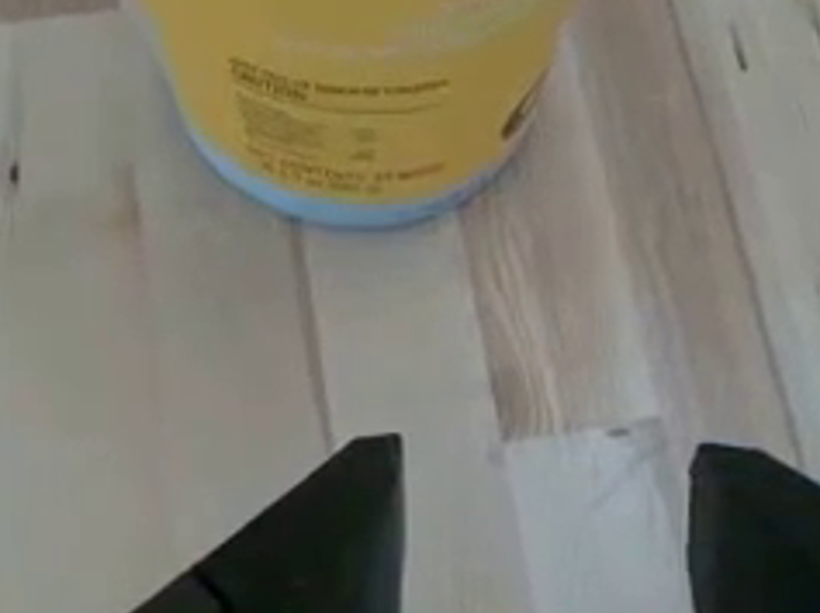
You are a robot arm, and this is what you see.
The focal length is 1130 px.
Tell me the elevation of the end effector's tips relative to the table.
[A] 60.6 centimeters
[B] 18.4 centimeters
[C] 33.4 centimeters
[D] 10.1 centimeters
[B] 18.4 centimeters
